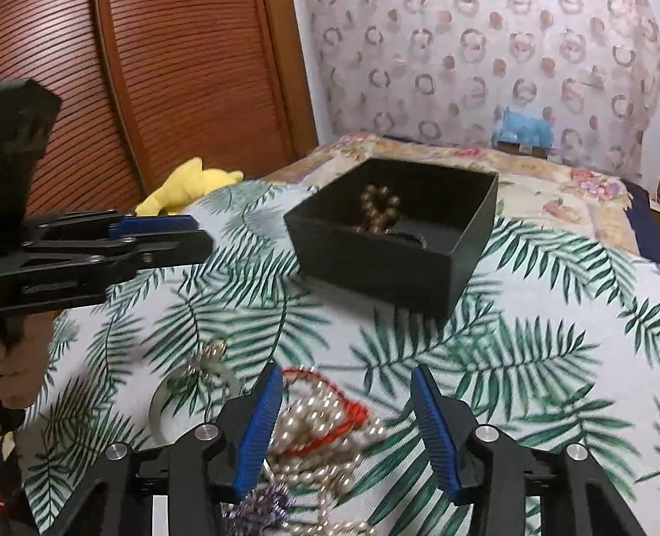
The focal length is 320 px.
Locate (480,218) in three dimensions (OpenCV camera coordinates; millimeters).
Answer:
(101, -35, 196)

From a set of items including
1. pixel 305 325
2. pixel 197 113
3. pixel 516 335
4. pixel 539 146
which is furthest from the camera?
pixel 539 146

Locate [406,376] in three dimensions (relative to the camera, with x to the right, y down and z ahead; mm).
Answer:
(44, 62, 171)

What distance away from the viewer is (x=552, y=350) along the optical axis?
0.514ft

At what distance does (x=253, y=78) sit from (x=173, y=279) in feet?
3.784

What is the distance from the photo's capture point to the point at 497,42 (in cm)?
132.1

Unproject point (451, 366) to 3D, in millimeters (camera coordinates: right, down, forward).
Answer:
(70, 57, 168)

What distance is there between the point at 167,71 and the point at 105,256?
1.050m

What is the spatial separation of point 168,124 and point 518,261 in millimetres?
1064

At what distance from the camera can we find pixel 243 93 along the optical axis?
1105 mm

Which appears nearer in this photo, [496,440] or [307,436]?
[496,440]

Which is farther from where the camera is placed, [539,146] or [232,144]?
[539,146]

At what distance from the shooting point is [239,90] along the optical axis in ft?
3.563

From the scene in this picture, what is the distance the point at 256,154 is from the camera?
4.121 ft

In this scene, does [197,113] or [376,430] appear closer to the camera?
[376,430]

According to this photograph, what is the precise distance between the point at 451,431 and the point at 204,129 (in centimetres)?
119.2

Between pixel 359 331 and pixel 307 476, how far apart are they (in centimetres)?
10.1

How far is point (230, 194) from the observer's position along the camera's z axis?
458 millimetres

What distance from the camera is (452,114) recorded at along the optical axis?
1.765 metres

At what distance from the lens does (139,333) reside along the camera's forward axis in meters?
0.247

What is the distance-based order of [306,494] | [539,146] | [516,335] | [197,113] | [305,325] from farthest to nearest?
[539,146] → [197,113] → [305,325] → [516,335] → [306,494]

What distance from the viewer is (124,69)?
2.198 ft

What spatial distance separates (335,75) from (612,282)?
2315 millimetres
